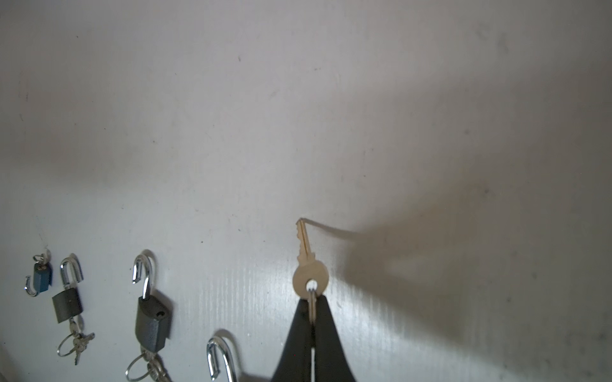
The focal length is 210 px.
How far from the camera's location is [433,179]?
92mm

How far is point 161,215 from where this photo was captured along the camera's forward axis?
168 millimetres

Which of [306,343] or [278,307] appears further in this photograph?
[278,307]

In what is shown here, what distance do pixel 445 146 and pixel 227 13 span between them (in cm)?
14.4

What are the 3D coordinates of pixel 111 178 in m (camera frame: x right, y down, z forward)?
(-0.185, -0.006, 0.195)

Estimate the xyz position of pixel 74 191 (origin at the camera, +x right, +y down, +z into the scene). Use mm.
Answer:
(-252, 6, 226)

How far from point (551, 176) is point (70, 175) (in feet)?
1.24

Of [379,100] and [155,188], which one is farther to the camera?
[155,188]

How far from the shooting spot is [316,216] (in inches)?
4.53

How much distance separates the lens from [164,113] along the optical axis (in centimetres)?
16.0

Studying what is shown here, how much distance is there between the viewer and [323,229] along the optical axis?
0.11m

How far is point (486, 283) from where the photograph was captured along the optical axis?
0.09 m

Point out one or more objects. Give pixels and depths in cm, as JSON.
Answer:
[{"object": "pale metal key", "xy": [311, 276], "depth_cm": 10.0}]

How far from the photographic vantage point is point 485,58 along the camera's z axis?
83mm

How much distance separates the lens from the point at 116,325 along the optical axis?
20.6 centimetres

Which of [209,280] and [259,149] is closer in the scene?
[259,149]

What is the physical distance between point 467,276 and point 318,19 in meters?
0.13

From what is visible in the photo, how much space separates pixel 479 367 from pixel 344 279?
63mm
